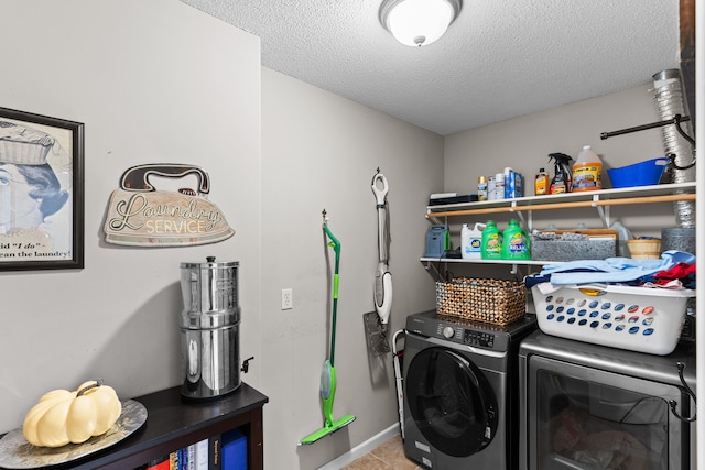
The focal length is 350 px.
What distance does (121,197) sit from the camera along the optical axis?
50.0 inches

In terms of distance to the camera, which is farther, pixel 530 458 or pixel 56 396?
pixel 530 458

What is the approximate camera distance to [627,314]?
1.62 m

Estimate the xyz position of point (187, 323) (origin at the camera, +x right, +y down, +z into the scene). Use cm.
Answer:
(-58, 31, 122)

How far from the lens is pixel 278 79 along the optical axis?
2.01 m

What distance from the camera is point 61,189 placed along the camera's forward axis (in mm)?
1151

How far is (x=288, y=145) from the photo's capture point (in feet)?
6.73

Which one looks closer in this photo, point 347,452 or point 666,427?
point 666,427

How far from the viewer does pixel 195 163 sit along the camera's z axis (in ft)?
4.79

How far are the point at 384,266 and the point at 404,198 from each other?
603 millimetres

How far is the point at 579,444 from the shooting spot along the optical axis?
1731 mm

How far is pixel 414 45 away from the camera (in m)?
1.56

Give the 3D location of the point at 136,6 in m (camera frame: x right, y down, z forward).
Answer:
(-0.82, -0.86, 1.32)

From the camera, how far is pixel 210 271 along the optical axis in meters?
1.21

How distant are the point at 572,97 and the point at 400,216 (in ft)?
4.61

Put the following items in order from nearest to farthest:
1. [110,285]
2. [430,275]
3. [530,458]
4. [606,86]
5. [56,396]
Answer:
[56,396]
[110,285]
[530,458]
[606,86]
[430,275]

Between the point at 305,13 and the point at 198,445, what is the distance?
5.55ft

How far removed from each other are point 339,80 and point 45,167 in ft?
5.01

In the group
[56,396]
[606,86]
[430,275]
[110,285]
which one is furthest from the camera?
[430,275]

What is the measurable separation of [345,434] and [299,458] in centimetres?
38

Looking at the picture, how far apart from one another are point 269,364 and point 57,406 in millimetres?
1120

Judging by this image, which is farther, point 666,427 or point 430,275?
point 430,275

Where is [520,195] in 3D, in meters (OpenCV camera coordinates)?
(1.25, -0.29, 2.59)
